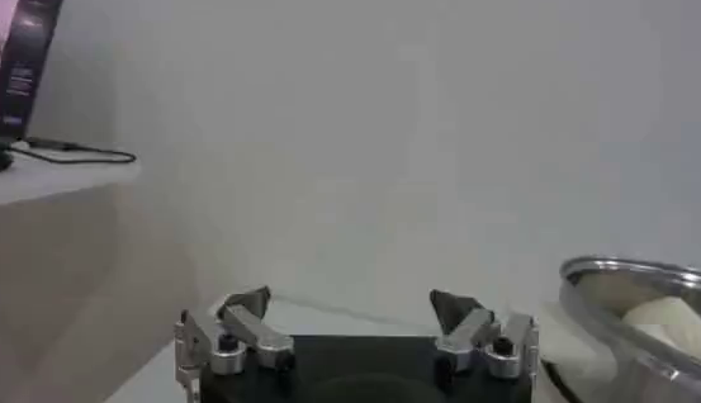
The spot at pixel (652, 279): less than 20 centimeters from camera?
=> No.
what is distance of the spot at pixel (69, 159) to the camera
Round it.
=> 56 centimeters.
Which one's further back, the spot at pixel (24, 339) or the spot at pixel (519, 85)?
=> The spot at pixel (24, 339).
Depth of the spot at pixel (321, 66) from the viewer? Round it.
=> 64 centimeters.
